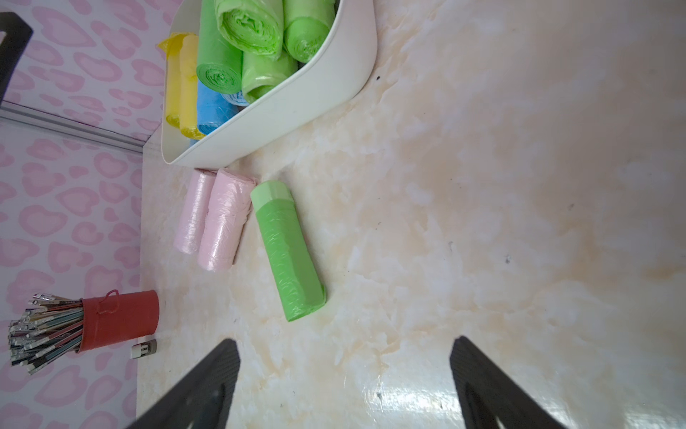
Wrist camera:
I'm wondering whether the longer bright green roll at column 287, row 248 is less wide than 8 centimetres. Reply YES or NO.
YES
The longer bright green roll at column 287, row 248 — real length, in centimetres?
14.7 centimetres
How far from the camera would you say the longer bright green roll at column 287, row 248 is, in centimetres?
25.8 centimetres
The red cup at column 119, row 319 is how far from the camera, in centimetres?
47.3 centimetres
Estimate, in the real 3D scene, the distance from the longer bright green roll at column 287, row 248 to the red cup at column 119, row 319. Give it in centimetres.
46.3 centimetres
